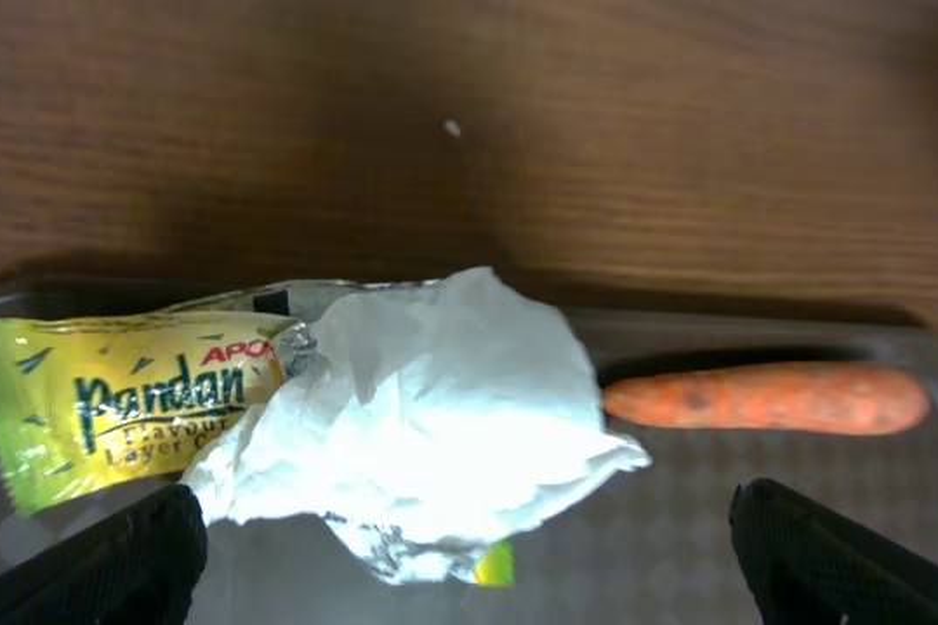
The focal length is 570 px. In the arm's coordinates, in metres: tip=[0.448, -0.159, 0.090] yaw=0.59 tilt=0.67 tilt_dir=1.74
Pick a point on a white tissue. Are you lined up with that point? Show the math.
White tissue: pixel (431, 440)
Where the gripper would land, going straight down: (392, 469)
Error right in the picture ≈ 0.009 m
Error up in the picture ≈ 0.008 m
Picture right, in the arm's axes = (cos(yaw), sin(yaw)) = (cos(0.59), sin(0.59)) = (0.831, 0.556)
Picture up, in the arm's axes = (-sin(yaw), cos(yaw)) = (-0.556, 0.831)
Move = error right · picture right + error up · picture up = 0.009 · (0.831, 0.556) + 0.008 · (-0.556, 0.831) = (0.003, 0.012) m
Target = tip + move = (0.448, -0.159) + (0.003, 0.012) = (0.451, -0.147) m
Length of the move = √(0.003² + 0.012²) = 0.012 m
Lined up (within 0.02 m)? 0.012 < 0.02, so yes
